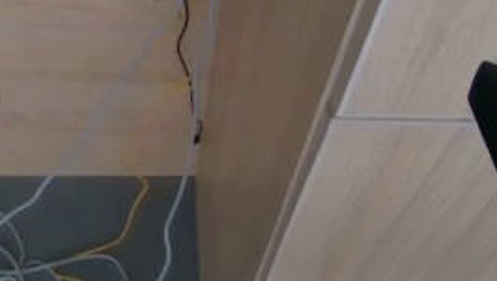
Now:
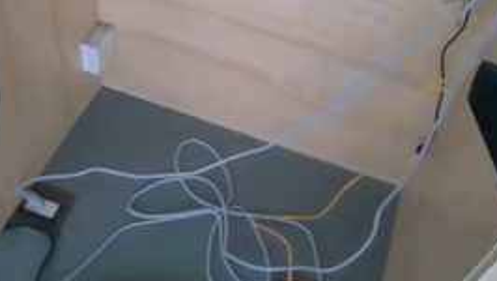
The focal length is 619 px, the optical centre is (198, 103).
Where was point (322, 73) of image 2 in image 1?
[73, 97]
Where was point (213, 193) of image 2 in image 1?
[3, 257]
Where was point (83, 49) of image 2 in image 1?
out of view
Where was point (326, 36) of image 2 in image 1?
[60, 60]
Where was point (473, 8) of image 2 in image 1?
out of view
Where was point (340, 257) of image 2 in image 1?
[154, 276]
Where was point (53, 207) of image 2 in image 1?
out of view
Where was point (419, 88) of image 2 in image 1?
[174, 85]
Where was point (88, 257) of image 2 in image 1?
out of view
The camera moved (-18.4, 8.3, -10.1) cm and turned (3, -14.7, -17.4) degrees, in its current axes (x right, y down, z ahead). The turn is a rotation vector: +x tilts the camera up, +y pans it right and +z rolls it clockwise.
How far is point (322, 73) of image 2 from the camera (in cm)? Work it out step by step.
Same point in image 1: (73, 97)
Lens distortion: small
Corrected for the turn = (73, 97) rotated by (-3, 14.7, 17.4) degrees = (234, 116)
Parallax in x = 234 - 322 = -88 px
Pixels from centre = 234 - 198 = 36 px
Depth = (focal length * move right - pixels from centre * move ahead) / parallax = (619 * (-18.4) - 36 * (-10.1)) / (-88) = (-11389.6 - (-363.6)) / (-88) = -11026 / (-88) = 125.3 cm
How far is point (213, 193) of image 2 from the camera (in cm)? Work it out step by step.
Same point in image 1: (3, 257)
Lens distortion: small
Corrected for the turn = (3, 257) rotated by (-3, 14.7, 17.4) degrees = (125, 243)
Parallax in x = 125 - 213 = -88 px
Pixels from centre = 125 - 198 = -73 px
Depth = (focal length * move right - pixels from centre * move ahead) / parallax = (619 * (-18.4) - (-73) * (-10.1)) / (-88) = (-11389.6 - 737.3) / (-88) = -12126.9 / (-88) = 137.8 cm
